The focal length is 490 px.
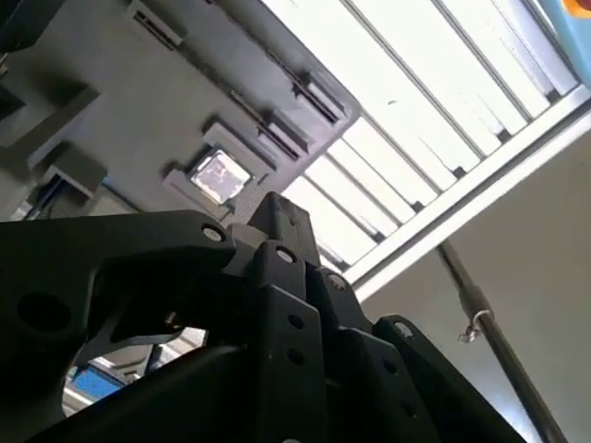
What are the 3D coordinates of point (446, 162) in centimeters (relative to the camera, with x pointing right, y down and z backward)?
(11.3, -4.5, -37.7)

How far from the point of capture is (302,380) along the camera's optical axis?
7.6 cm

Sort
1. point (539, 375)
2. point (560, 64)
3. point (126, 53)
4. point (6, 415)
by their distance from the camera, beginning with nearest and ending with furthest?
point (6, 415) → point (126, 53) → point (560, 64) → point (539, 375)

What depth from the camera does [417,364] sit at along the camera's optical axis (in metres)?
0.10

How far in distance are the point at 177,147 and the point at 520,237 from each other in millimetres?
1197

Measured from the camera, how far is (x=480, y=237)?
1326mm

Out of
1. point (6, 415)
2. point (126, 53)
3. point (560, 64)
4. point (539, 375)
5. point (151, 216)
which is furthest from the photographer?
point (539, 375)

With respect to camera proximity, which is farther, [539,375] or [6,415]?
[539,375]

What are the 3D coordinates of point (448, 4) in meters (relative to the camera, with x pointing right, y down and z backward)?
(0.097, -0.139, -0.320)

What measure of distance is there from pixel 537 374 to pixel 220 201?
157.1 cm

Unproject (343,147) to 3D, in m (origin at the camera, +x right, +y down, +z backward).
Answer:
(0.035, -0.055, -0.366)

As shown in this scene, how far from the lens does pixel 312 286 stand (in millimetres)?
117

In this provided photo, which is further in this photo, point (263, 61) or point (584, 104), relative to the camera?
point (584, 104)

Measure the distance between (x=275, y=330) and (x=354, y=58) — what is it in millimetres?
284

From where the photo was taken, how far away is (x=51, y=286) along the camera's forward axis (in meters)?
0.07

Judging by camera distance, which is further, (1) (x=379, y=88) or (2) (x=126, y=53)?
(1) (x=379, y=88)

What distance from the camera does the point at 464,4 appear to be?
1.053ft

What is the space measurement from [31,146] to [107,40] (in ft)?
0.35

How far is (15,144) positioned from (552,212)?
1331mm

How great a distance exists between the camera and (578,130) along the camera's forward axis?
1.194 feet

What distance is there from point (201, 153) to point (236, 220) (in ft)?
0.20

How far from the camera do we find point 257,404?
0.07 m

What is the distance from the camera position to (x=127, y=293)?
0.10 meters
